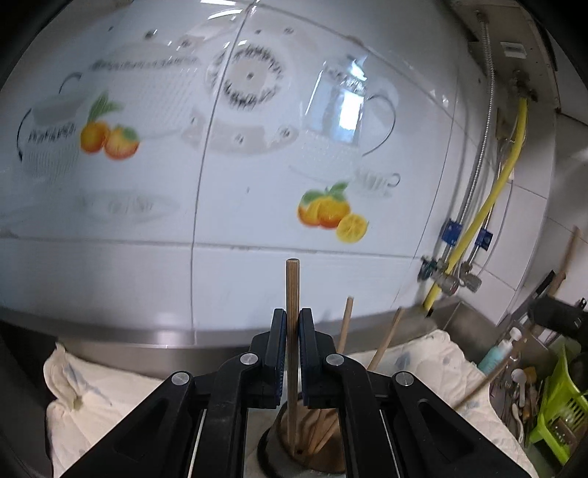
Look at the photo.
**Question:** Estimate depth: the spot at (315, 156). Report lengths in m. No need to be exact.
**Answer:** ~0.21 m

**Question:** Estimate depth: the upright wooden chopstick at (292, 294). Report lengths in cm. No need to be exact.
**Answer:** ~12 cm

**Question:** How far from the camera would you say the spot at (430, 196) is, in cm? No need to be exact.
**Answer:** ~30 cm

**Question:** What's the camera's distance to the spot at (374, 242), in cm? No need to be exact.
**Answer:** ~29 cm

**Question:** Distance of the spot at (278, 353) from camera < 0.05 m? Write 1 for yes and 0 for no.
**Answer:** 0

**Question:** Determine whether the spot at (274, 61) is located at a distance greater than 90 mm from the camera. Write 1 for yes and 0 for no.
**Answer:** 1

